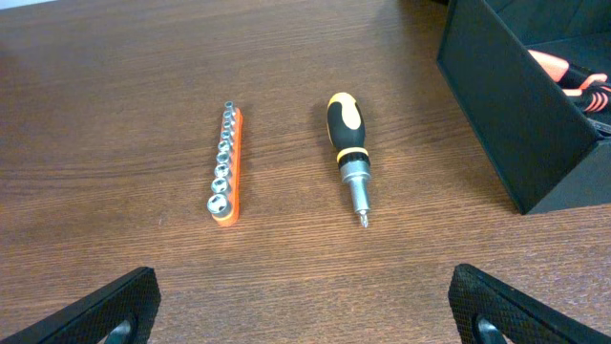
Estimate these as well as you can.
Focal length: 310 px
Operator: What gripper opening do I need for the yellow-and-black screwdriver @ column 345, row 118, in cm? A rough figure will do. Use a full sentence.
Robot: Width-wise, the yellow-and-black screwdriver @ column 345, row 118 comes in at 2 cm.
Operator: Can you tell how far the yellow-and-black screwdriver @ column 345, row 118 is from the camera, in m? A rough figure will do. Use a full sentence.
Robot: The yellow-and-black screwdriver @ column 345, row 118 is at a depth of 0.25 m.
